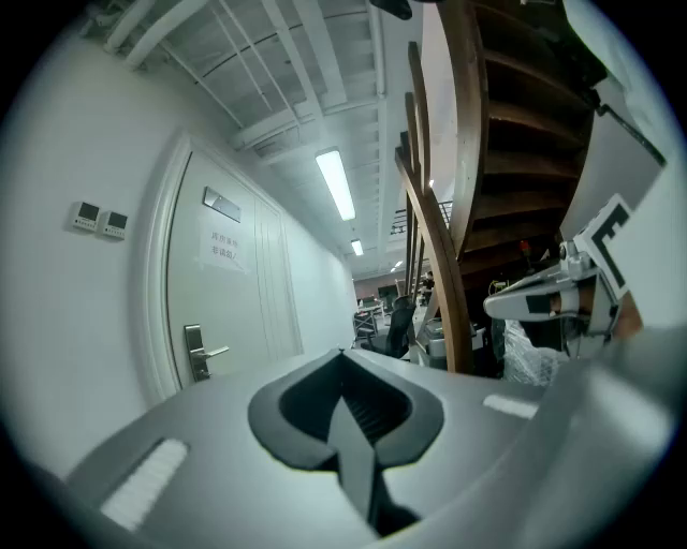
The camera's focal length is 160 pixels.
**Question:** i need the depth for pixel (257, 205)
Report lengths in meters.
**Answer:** 1.066 meters or so.

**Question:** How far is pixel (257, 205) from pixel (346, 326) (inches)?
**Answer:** approx 101.1 inches

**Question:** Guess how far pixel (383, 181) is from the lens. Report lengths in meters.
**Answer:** That's 1.643 meters.

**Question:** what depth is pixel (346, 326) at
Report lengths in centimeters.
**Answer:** I'd estimate 301.4 centimeters.

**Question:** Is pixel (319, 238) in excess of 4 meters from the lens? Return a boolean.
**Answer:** False

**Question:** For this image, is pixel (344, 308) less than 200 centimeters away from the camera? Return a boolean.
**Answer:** False

